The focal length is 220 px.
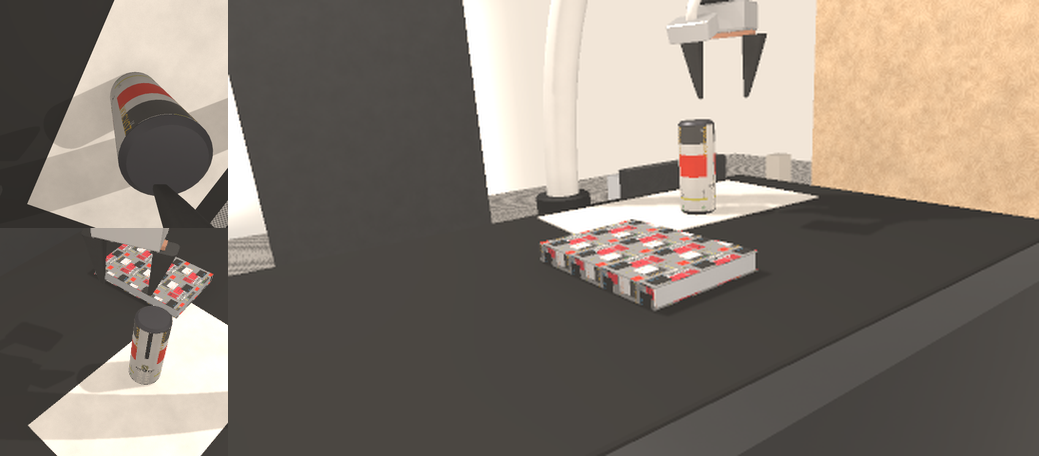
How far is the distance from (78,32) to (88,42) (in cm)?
1.3

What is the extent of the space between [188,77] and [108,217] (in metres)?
0.212

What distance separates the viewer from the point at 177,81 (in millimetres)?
247

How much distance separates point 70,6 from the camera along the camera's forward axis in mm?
216

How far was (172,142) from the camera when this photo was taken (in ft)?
0.394

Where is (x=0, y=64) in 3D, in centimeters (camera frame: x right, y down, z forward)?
(-12.2, -5.3, 23.1)

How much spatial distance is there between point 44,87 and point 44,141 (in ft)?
0.222

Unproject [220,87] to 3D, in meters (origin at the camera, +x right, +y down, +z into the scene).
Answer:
(0.116, -0.029, 0.252)

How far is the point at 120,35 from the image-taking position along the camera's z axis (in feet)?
0.743

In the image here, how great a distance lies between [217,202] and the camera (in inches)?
12.27

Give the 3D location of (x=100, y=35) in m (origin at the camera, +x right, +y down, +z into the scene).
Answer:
(-0.013, -0.079, 0.226)

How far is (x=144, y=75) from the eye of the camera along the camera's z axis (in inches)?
8.70

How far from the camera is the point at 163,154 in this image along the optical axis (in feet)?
0.402

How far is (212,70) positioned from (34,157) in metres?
0.229

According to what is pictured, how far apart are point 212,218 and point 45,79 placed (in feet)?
0.957

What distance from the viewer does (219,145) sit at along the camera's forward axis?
27.8 centimetres

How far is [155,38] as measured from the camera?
9.05 inches
